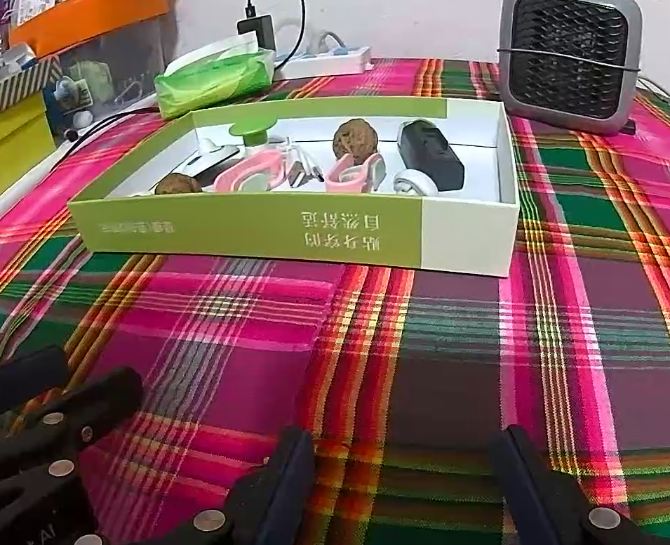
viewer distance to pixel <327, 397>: 13.8 centimeters
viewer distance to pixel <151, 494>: 11.6 centimeters
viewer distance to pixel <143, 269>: 21.8 centimeters
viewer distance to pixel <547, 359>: 13.7 centimeters
